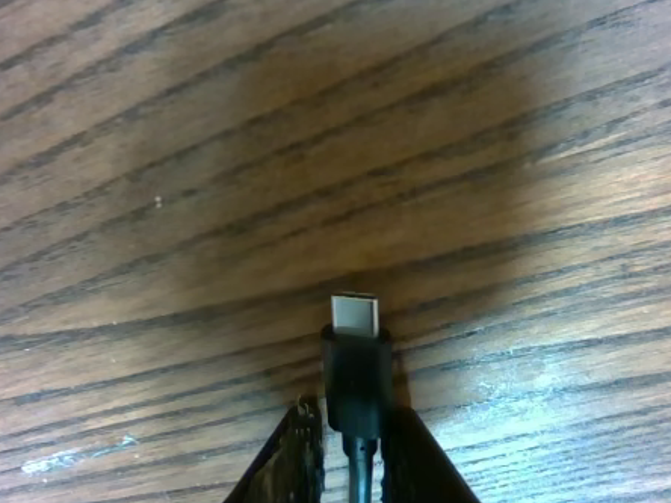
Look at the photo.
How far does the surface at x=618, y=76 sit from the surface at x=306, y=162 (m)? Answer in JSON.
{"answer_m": 0.049}
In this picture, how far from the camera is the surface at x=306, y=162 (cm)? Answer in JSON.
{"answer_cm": 8.0}
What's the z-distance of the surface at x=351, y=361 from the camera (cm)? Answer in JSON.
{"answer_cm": 8.5}
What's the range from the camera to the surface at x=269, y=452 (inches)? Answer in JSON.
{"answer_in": 2.9}
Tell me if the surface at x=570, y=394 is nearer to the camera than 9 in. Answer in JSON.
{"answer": true}
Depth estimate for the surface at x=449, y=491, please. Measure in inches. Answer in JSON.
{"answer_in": 2.4}
